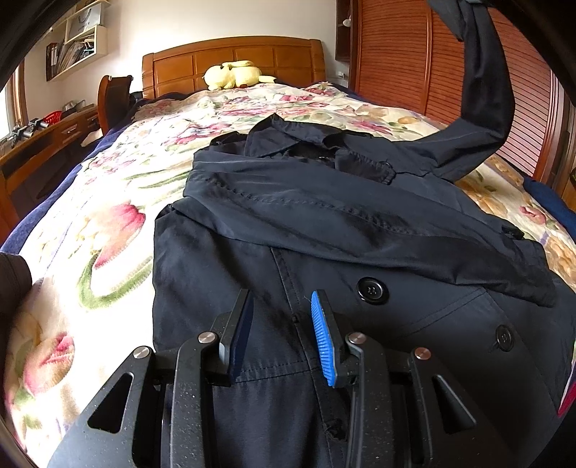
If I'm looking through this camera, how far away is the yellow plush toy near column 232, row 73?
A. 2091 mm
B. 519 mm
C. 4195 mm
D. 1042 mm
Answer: D
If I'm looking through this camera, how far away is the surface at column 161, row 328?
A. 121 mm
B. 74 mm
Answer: A
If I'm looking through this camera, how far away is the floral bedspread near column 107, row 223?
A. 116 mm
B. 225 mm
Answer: B
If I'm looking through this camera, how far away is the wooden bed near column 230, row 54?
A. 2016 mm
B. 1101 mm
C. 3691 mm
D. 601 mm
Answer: B
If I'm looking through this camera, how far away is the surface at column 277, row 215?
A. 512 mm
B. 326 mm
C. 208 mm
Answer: C
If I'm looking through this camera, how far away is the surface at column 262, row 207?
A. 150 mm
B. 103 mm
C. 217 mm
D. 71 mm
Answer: C
